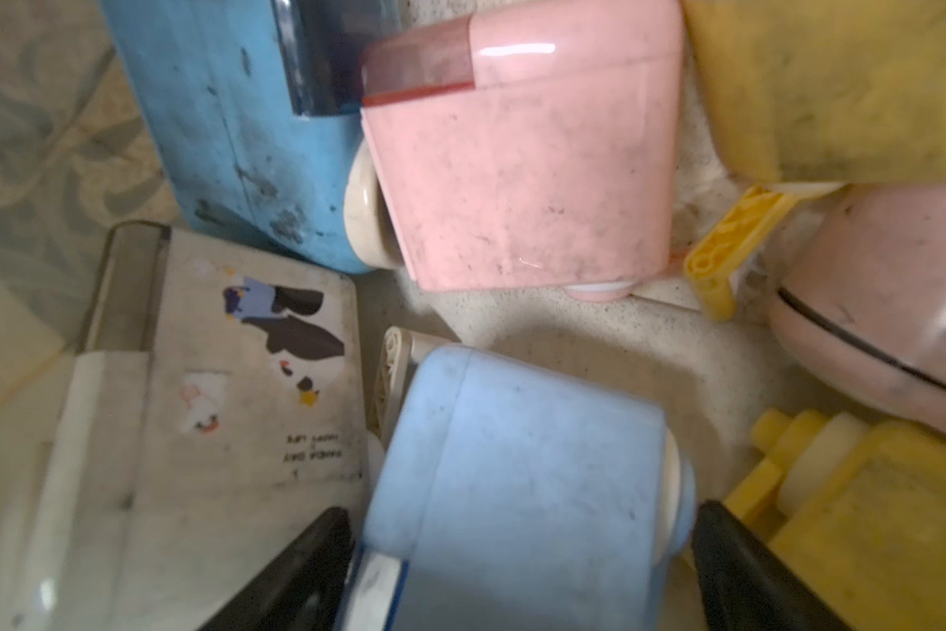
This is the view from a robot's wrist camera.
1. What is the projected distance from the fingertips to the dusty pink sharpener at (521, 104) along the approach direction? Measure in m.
0.038 m
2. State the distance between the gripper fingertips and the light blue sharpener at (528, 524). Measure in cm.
1.3 cm
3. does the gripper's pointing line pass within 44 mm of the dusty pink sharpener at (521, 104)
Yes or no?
no
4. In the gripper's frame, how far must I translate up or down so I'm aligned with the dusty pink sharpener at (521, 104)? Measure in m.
0.087 m up
